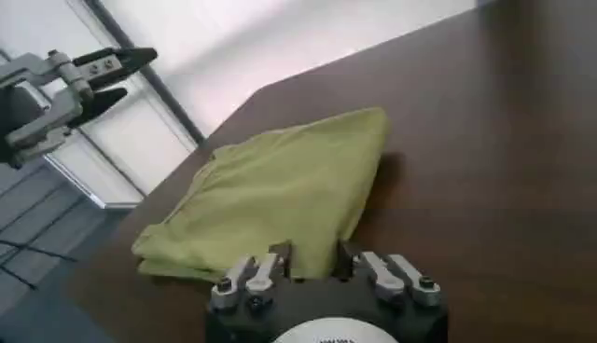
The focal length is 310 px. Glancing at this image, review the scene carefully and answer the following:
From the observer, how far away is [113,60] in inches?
10.14

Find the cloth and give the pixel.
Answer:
(270,191)

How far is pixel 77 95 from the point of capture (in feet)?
0.777
